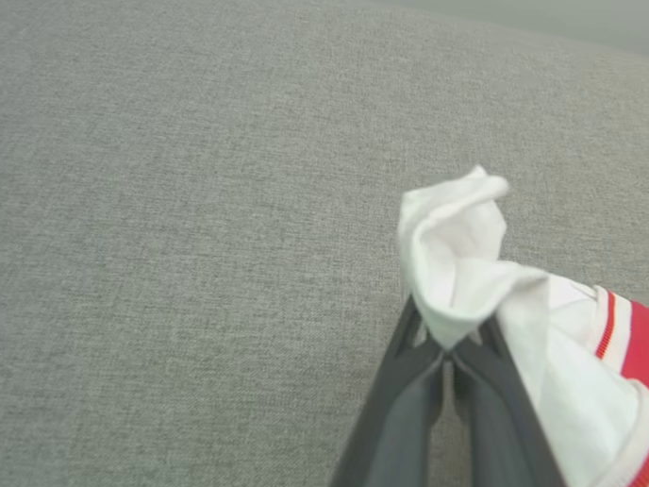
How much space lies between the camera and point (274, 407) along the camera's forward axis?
0.162 m

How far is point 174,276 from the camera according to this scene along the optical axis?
19.3 cm

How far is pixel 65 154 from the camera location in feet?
0.770

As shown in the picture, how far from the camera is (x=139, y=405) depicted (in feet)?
0.537

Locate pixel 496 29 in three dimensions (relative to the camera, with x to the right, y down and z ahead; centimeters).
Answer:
(14.1, -18.0, 36.4)

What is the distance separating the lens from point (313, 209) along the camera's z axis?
0.215m

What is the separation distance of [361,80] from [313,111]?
0.148ft

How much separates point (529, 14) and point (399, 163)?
19.07 inches

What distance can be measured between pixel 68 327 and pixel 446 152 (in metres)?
0.183

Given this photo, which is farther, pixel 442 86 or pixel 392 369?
pixel 442 86

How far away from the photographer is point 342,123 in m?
0.255

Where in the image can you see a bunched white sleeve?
(457,243)

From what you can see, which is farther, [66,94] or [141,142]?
[66,94]

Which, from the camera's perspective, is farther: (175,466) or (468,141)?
(468,141)

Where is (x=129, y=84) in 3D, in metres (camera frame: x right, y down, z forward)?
(-0.101, -0.084, 0.270)

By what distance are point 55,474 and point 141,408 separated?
28 mm

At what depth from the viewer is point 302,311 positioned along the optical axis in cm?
18.3

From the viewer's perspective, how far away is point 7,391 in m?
0.167
